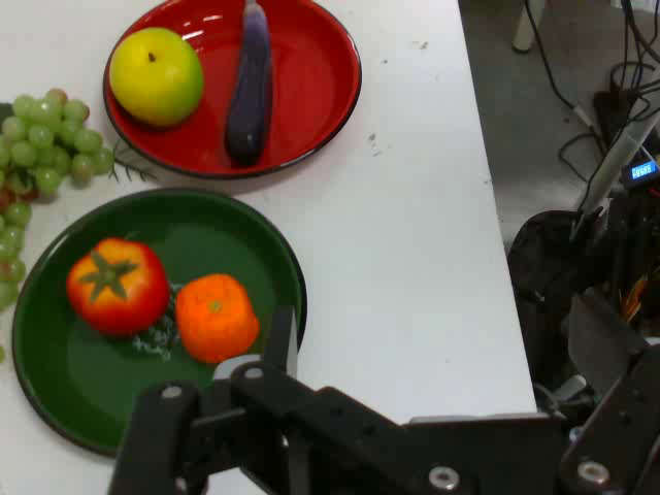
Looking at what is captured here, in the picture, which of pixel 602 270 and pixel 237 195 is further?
pixel 602 270

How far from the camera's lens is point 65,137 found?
21.73 inches

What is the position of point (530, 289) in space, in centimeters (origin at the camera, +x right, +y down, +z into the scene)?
(30.8, 6.6, 96.6)

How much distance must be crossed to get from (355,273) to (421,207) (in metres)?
0.090

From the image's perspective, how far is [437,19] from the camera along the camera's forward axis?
67.7 cm

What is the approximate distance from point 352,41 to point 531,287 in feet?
1.737

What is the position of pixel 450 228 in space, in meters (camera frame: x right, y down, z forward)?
(0.105, -0.016, 0.549)

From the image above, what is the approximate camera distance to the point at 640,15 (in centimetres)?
142.7

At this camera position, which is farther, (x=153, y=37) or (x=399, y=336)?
(x=153, y=37)

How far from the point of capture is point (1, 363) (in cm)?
48.5

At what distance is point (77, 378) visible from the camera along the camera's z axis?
0.476 meters

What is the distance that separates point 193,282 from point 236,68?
264 mm

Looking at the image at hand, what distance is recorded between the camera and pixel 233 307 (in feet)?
1.500

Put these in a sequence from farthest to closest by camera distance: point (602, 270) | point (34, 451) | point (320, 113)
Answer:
1. point (602, 270)
2. point (320, 113)
3. point (34, 451)

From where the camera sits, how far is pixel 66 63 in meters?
0.637

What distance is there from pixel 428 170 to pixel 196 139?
220mm

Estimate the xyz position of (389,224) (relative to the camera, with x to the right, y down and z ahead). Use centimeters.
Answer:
(5.2, -2.0, 55.0)

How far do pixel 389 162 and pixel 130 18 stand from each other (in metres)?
0.327

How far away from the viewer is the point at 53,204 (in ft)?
1.833

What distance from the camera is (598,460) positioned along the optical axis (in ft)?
0.320

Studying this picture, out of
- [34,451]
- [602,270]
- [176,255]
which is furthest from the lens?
[602,270]

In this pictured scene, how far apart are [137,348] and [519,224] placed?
0.891 metres

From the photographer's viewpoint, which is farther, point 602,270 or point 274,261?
point 602,270
